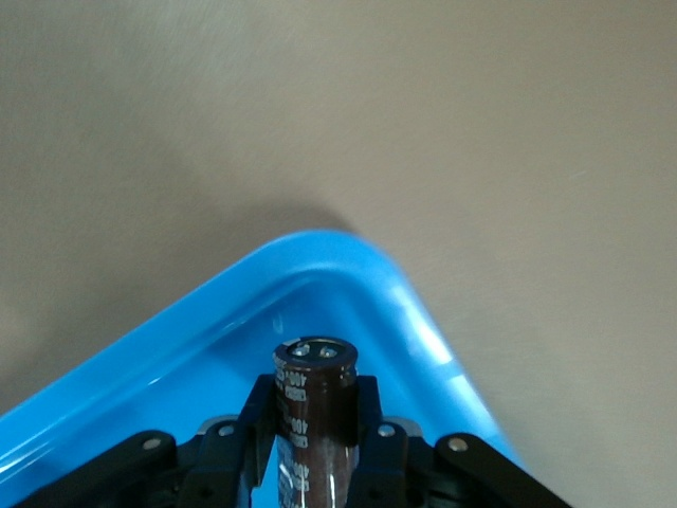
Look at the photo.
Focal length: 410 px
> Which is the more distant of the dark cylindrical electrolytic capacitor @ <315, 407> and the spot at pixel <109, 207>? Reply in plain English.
Ranking the dark cylindrical electrolytic capacitor @ <315, 407> and the spot at pixel <109, 207> by depth, the farther comes out as the spot at pixel <109, 207>.
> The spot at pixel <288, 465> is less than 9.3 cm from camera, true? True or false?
False
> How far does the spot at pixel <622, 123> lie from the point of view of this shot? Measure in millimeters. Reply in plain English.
In this image, the depth of the spot at pixel <622, 123> is roughly 175 mm.
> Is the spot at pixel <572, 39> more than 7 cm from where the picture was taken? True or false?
True
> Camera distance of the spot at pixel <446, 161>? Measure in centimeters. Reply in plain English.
In this image, the depth of the spot at pixel <446, 161> is roughly 17.2 cm.
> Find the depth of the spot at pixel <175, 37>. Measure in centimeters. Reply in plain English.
From where the picture was taken, the spot at pixel <175, 37> is about 15.6 cm away.
